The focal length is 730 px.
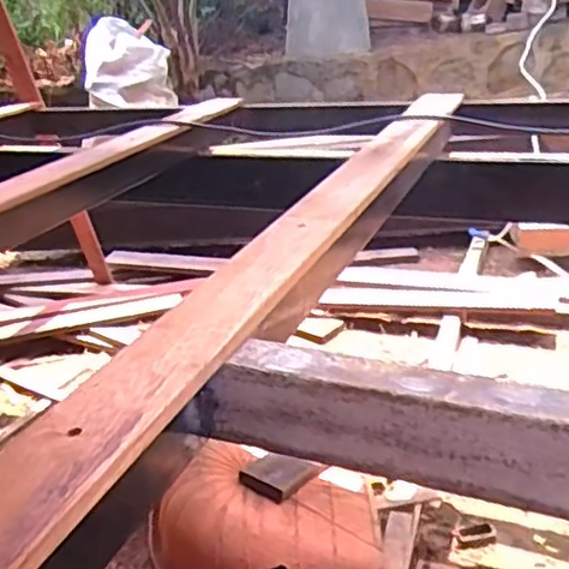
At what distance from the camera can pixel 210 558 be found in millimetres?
1166

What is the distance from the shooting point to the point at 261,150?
4.376 ft

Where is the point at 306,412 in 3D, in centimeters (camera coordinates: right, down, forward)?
(1.2, 7.5, 44.6)

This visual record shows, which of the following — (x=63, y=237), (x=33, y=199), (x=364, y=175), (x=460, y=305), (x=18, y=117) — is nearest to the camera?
(x=364, y=175)

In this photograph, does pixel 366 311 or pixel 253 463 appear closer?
pixel 253 463

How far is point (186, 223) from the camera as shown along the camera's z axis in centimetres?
213.8

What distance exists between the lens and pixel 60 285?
215.7cm

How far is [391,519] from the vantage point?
123.9 centimetres

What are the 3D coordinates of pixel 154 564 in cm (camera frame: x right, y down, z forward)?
(-21.7, 45.8, 123.9)

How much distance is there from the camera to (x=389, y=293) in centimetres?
201.3

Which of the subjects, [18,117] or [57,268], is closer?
[18,117]

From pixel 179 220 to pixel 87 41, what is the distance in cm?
78.6

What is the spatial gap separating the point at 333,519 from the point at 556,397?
0.858m

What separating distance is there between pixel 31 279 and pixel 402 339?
117.1 centimetres

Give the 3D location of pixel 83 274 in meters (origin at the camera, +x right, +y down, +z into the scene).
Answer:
(-0.600, -0.029, 2.141)

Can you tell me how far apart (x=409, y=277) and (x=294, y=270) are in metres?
1.503

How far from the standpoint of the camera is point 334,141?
4.667ft

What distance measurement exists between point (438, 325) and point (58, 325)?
3.255ft

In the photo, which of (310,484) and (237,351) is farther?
(310,484)

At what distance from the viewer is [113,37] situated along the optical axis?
2.376m

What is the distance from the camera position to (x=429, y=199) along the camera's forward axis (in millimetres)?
2068

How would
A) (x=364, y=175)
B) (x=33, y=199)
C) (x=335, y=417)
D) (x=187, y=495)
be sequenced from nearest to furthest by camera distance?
(x=335, y=417)
(x=364, y=175)
(x=33, y=199)
(x=187, y=495)

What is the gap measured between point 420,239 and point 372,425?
5.658ft
